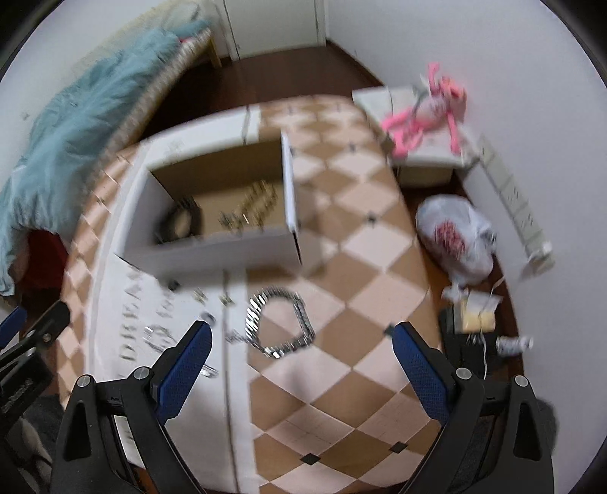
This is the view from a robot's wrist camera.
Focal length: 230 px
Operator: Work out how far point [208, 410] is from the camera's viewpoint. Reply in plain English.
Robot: Measured from the camera, point [208, 410] is 18.3 cm away.
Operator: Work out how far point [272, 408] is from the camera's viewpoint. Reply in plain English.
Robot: Measured from the camera, point [272, 408] is 18.2 cm away.
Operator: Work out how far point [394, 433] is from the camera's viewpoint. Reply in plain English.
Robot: Measured from the camera, point [394, 433] is 16.1 cm away.
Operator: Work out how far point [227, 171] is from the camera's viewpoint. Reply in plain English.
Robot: Measured from the camera, point [227, 171] is 25.7 cm away.
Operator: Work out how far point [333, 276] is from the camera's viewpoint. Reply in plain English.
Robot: Measured from the camera, point [333, 276] is 22.8 cm away.
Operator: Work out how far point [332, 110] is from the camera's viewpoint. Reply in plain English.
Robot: Measured from the camera, point [332, 110] is 33.9 cm away.
